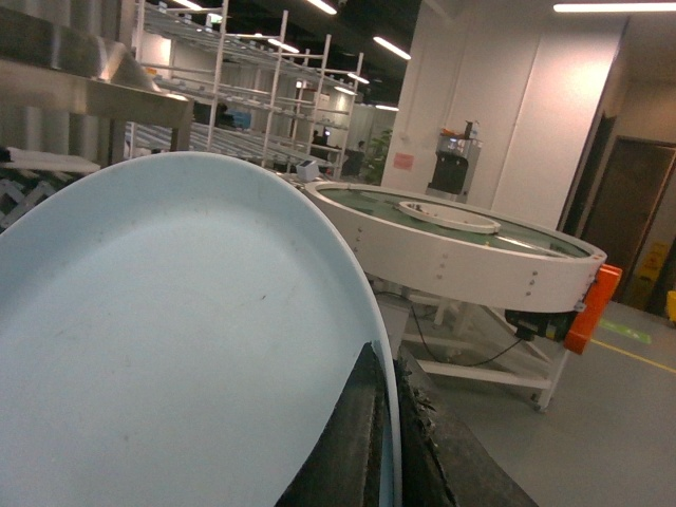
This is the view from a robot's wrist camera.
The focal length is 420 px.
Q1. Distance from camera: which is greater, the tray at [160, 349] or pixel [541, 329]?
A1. pixel [541, 329]

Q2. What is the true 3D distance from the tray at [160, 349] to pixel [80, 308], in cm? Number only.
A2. 3.8

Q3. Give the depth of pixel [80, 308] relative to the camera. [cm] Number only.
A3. 14.7

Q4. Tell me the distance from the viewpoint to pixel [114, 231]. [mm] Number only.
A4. 152

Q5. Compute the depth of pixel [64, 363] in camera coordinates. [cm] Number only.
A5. 13.8

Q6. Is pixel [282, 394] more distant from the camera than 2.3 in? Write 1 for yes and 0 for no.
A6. 1

